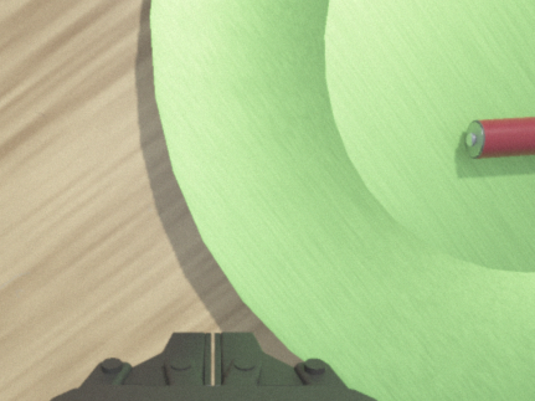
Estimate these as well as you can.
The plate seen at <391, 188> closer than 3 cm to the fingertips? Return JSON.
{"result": false}
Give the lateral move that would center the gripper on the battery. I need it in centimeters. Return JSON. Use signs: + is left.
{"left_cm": -8.3}
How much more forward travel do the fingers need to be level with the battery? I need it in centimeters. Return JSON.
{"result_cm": 3.7}
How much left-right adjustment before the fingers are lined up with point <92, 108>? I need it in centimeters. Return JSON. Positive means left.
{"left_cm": 3.4}
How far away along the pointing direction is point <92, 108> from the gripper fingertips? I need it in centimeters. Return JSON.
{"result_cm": 4.1}
